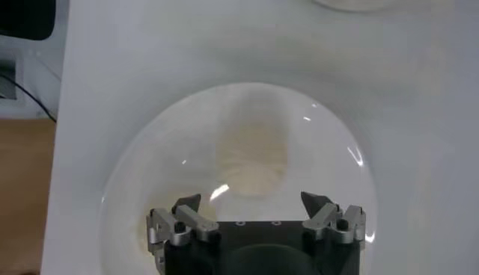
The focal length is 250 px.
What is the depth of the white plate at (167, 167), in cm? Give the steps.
True size: about 29.2 cm
Edge pixels: (109, 180), (370, 175)
Size in pixels = sqrt((370 - 109)^2 + (180 - 175)^2) = 261 px
Distance from the camera = focal length * true size / size in pixels = 250 * 29.2 / 261 = 28.0 cm
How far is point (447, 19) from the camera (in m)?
0.346
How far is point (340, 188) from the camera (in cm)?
30.4
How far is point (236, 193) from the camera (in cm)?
28.2
